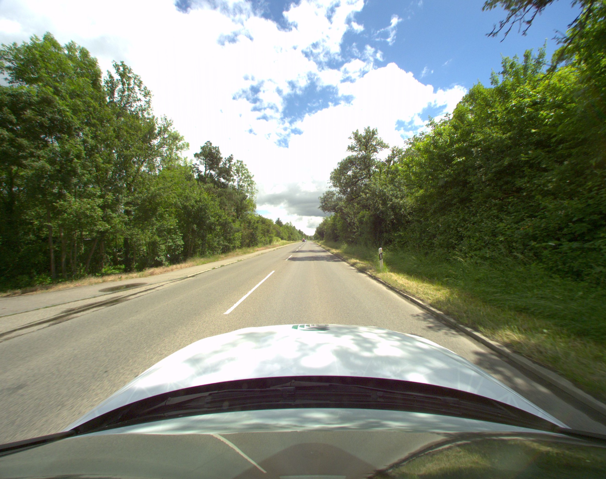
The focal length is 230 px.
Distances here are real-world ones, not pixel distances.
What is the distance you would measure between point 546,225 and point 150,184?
18.3 metres

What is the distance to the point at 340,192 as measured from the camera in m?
20.2

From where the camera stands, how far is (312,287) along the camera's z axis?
7.31m

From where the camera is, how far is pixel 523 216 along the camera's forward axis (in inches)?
289

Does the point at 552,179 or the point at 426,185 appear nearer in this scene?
the point at 552,179

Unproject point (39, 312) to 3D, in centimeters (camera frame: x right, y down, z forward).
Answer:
(-682, 187, 577)

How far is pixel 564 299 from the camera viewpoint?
436cm

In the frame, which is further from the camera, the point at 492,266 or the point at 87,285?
the point at 87,285

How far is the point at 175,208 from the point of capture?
1911 cm

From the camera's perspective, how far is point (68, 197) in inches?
405

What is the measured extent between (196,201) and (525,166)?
21.4 meters

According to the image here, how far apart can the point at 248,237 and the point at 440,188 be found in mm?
33963

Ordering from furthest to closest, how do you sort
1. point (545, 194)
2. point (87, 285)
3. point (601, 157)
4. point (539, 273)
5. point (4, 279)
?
point (4, 279)
point (87, 285)
point (545, 194)
point (601, 157)
point (539, 273)

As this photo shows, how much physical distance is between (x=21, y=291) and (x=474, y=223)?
1911 cm

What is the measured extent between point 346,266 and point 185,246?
15.0 m

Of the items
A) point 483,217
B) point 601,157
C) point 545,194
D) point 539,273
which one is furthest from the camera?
point 483,217

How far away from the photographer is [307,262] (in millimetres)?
15321

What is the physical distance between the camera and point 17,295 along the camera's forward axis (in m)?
8.61

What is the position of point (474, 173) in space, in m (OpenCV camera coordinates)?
(6.84, -2.59, 9.28)

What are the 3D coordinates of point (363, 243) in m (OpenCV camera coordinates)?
(6.14, 0.55, 24.72)

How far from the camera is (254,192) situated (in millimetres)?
37837

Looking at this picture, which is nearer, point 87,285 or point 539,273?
point 539,273

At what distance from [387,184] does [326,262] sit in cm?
817
